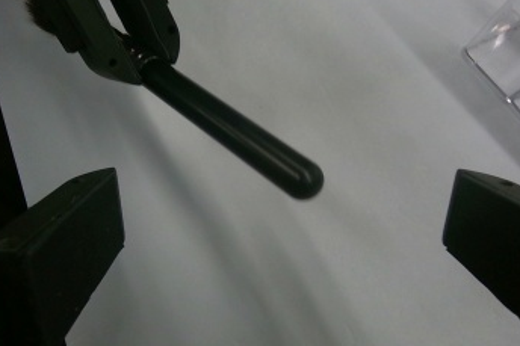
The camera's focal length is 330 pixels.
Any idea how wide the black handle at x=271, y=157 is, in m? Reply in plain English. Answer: The real width of the black handle at x=271, y=157 is roughly 0.011 m.
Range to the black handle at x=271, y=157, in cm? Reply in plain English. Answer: The distance between the lens and the black handle at x=271, y=157 is 9.4 cm.
